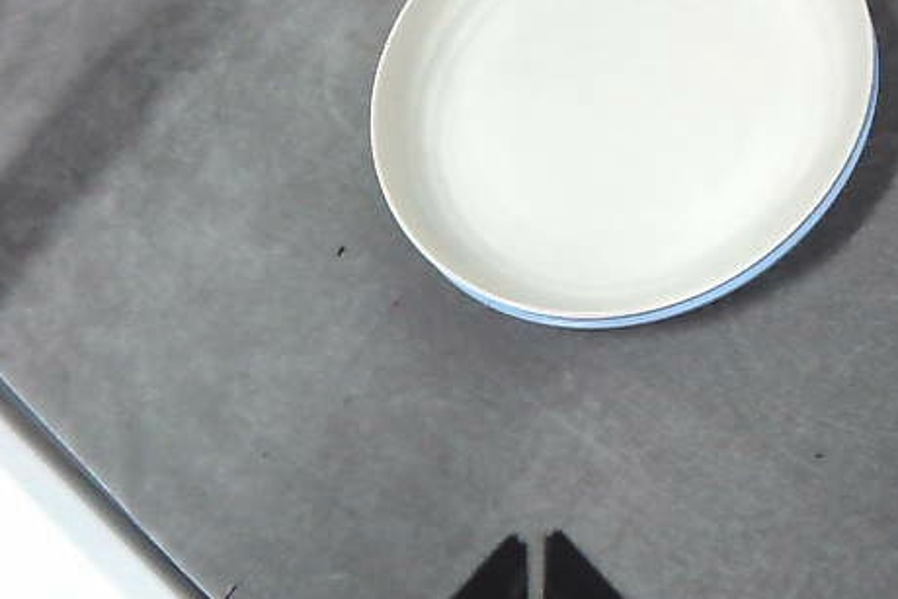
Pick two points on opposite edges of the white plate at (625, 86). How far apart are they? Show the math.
Physical size ≈ 20.5 cm
Edge pixels: (371, 107), (873, 107)
Size in pixels = 873 − 371 = 502 px
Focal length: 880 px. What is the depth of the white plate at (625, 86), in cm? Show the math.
Depth = focal length × physical size ÷ size in pixels = 880 × 20.5 ÷ 502 = 35.9 cm
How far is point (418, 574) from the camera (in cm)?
34.5
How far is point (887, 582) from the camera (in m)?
0.292
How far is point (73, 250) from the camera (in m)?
0.464
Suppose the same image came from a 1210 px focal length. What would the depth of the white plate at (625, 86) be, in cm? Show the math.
Depth = focal length × physical size ÷ size in pixels = 1210 × 20.5 ÷ 502 = 49.4 cm
